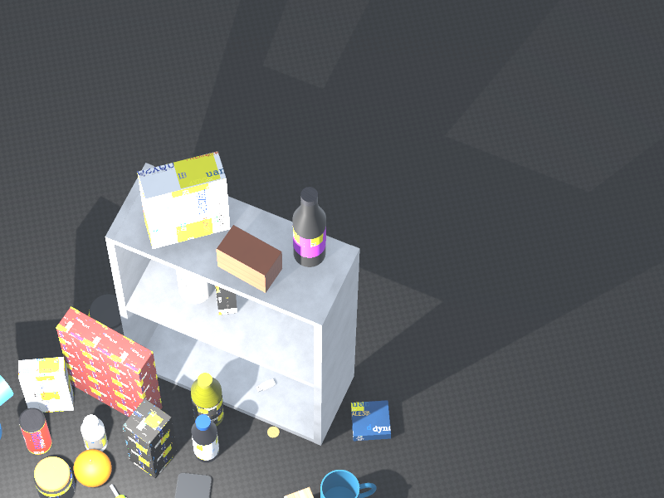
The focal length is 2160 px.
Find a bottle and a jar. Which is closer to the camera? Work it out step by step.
Bottle: pixel (309, 230), depth ≈ 383.8 cm
Jar: pixel (54, 479), depth ≈ 432.1 cm
Compare the depths: 383.8 < 432.1
Closer to the camera: bottle
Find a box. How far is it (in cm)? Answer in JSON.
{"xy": [149, 438], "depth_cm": 425.5}
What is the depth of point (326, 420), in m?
4.40
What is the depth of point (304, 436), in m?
4.46
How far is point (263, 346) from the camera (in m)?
4.22
